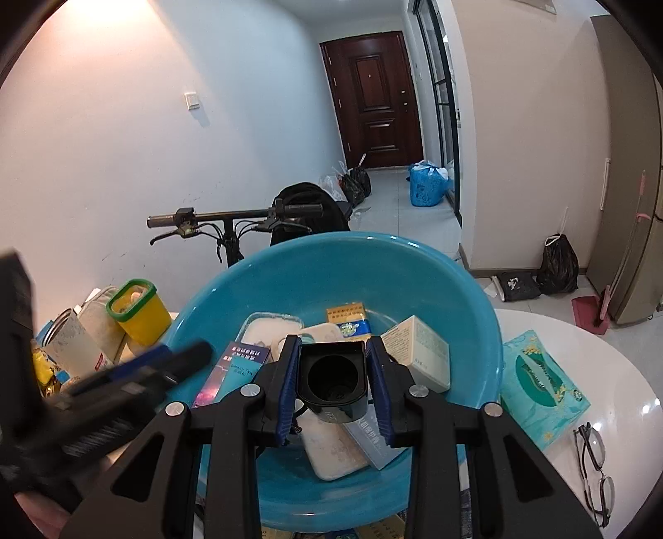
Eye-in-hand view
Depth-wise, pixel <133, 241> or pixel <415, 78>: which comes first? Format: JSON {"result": "pixel <133, 241>"}
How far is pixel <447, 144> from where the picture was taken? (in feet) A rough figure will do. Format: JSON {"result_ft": 7}
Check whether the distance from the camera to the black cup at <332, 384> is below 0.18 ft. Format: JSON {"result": false}
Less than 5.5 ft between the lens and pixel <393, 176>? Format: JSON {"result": false}
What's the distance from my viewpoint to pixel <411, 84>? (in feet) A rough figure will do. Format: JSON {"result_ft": 9}
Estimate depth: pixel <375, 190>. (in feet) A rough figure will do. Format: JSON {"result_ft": 10}
